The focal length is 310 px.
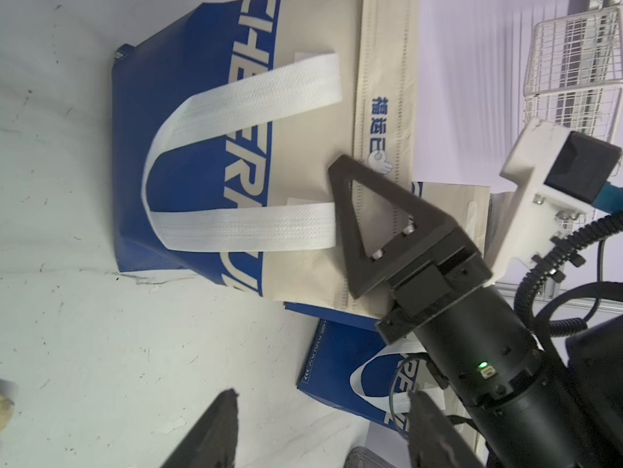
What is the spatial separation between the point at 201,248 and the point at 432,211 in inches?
5.66

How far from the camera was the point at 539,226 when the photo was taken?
0.169m

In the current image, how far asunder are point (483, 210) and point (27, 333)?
0.463m

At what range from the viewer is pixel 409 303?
0.160 metres

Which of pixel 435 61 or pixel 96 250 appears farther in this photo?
pixel 435 61

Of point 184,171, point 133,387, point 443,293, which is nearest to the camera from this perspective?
point 443,293

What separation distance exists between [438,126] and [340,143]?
0.480 m

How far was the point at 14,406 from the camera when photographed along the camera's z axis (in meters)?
0.244

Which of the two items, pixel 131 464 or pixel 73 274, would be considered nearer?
pixel 73 274

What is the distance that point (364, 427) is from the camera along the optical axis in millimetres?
780

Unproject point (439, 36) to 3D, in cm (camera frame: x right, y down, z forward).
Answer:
(19.7, -28.2, 47.1)

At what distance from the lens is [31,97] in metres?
0.243

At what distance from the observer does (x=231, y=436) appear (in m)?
0.091

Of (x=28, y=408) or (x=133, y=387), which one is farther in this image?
(x=133, y=387)

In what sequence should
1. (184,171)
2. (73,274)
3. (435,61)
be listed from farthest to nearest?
(435,61) → (73,274) → (184,171)

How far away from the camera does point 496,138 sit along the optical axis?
0.560m

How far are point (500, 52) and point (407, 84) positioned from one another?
403mm

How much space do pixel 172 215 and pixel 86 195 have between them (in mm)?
112

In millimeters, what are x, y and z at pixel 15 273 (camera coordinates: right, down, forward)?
(-215, 27, 241)

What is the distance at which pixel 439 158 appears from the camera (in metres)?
0.643

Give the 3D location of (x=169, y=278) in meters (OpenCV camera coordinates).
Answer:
(-0.147, 0.043, 0.340)

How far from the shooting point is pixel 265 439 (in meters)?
0.477

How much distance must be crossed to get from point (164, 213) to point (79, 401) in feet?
0.602
